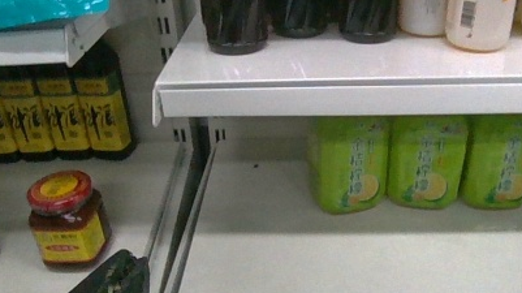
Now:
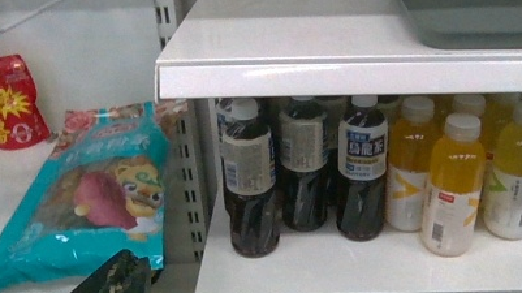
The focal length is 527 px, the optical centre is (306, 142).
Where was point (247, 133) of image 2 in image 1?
out of view
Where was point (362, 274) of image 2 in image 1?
[372, 66]
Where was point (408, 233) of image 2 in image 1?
[427, 38]
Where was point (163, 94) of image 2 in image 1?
out of view
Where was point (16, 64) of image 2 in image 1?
out of view
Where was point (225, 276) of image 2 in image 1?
[197, 68]
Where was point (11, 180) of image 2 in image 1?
out of view
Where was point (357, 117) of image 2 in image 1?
out of view
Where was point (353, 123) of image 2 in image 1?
out of view
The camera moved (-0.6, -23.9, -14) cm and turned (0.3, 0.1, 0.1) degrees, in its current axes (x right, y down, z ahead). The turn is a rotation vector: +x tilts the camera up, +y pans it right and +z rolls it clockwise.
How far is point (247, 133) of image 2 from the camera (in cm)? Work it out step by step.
Same point in image 1: out of view, so can't triangulate
Depth ≈ 61.5 cm
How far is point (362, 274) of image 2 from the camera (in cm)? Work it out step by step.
Same point in image 1: (372, 66)
Lens distortion: small
Without the rotation = (372, 66) rotated by (-0.3, -0.1, -0.1) degrees = (371, 69)
Shift in y = 69 - 274 = -205 px
Pixels from centre = 69 - 142 = -73 px
Depth = (focal length · move down - pixels from centre · move ahead) / shift = (527 · (-23.9) - (-73) · (-14)) / (-205) = (-12595.3 - 1022) / (-205) = -13617.3 / (-205) = 66.4 cm
